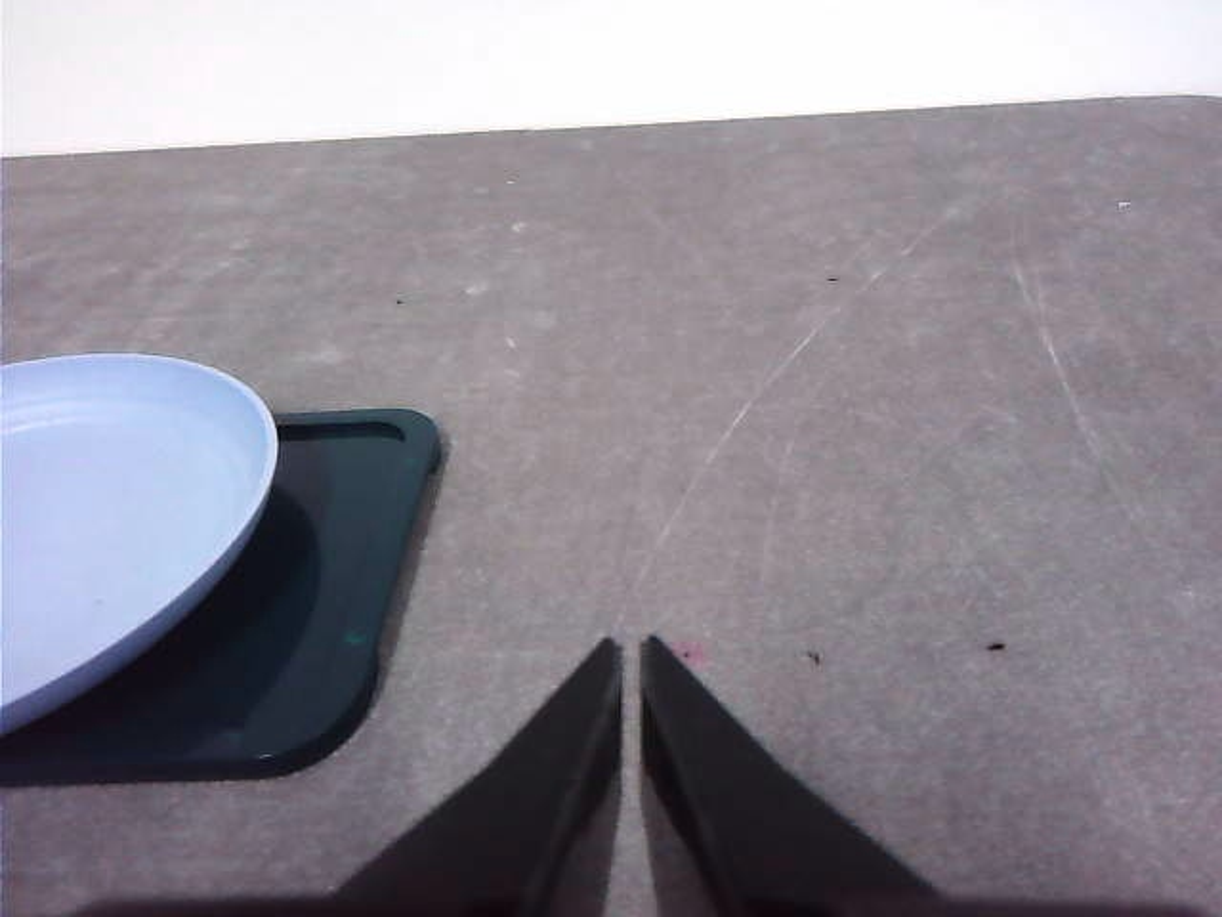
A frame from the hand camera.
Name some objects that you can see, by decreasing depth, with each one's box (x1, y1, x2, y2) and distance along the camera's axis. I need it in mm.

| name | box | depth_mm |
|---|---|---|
| light blue plate | [0, 353, 277, 734] | 317 |
| black tray | [0, 411, 439, 785] | 253 |

